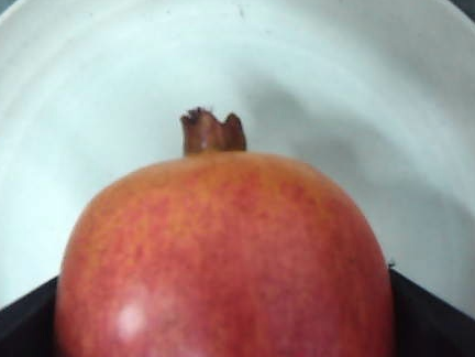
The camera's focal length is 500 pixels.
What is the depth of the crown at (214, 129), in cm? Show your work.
Actual size ≈ 1.4 cm
Opposite edges: (182, 132), (242, 127)
Size in pixels = √((242 - 182)² + (132 - 127)²) = 60 px
Depth = focal length × actual size / size in pixels = 500 × 1.4 / 60 = 11.7 cm
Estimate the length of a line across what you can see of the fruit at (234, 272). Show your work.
Actual size ≈ 6.7 cm
Opposite edges: (61, 272), (387, 272)
Size in pixels = 387 - 61 = 326 px
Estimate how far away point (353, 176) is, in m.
0.16
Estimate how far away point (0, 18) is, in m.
0.16
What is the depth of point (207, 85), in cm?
16.5
